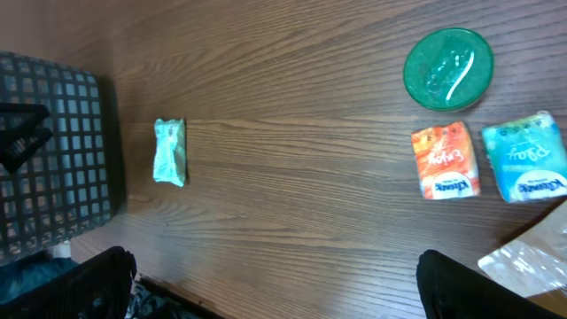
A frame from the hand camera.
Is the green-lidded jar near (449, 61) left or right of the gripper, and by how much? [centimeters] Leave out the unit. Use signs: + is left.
-13.6

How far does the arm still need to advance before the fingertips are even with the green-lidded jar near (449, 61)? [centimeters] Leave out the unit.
17.2

